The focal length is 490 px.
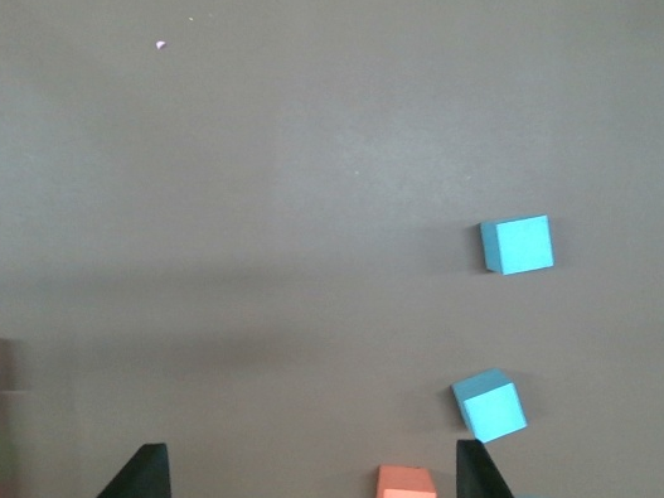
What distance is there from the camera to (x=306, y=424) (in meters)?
0.614

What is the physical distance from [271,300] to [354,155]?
20.3 centimetres

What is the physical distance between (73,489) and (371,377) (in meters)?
0.408

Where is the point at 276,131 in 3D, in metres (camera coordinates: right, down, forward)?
(-0.065, -0.139, 0.588)

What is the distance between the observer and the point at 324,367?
60.9 cm

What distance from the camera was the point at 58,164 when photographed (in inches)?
23.17

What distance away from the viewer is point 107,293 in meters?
0.600

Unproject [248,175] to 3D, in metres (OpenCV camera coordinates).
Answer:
(-0.099, -0.087, 0.592)

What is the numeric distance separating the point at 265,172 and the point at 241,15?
0.181 metres

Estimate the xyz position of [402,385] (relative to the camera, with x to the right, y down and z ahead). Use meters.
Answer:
(0.090, 0.173, 0.612)

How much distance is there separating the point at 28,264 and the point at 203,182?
0.235m

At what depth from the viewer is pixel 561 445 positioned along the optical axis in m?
0.620

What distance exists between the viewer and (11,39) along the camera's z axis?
57.8cm

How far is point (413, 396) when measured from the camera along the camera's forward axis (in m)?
0.613

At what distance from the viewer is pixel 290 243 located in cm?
59.8

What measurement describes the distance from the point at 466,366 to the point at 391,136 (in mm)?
302

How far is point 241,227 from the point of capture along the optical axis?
0.596 m

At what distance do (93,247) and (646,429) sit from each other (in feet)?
2.448
